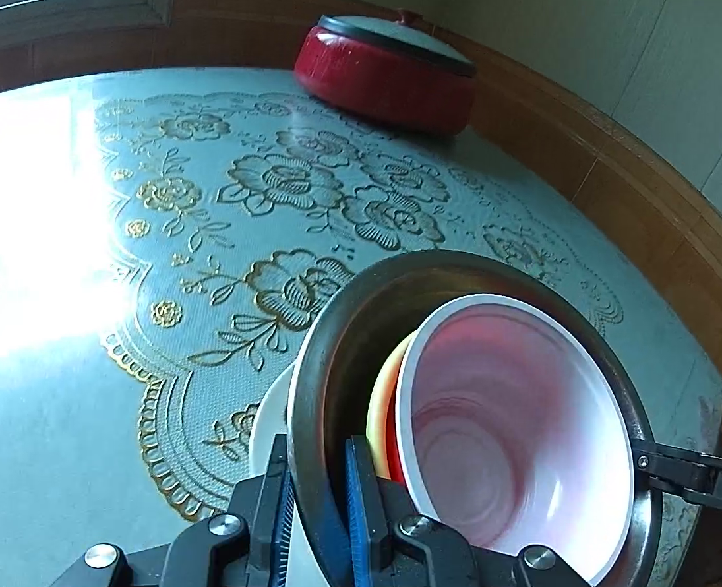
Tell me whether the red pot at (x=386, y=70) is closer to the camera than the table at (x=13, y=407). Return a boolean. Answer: false
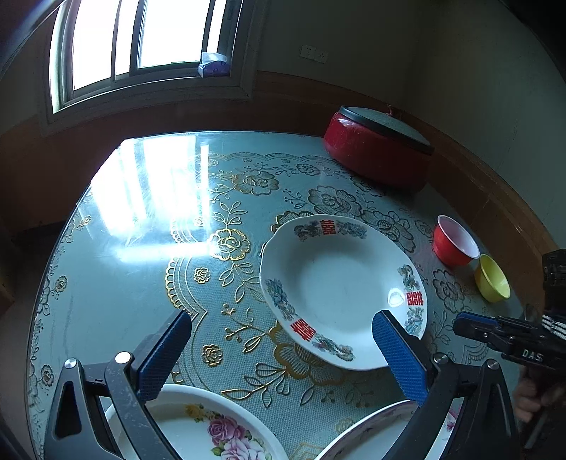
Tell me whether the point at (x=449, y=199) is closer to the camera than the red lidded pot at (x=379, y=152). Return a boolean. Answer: false
